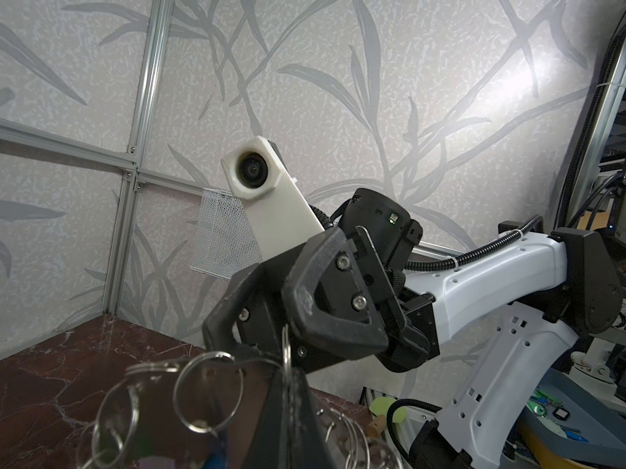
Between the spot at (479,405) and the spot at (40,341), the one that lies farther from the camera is the spot at (40,341).
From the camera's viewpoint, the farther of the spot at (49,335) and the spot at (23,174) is the spot at (49,335).
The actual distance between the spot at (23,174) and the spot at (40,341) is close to three hundred nineteen millimetres.
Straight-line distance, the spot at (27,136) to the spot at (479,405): seven hundred seventy-nine millimetres.
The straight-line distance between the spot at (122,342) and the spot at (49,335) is one hundred forty-five millimetres.
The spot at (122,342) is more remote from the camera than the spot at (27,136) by one hundred sixty-three millimetres.
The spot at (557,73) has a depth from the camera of six hundred thirty-three millimetres.
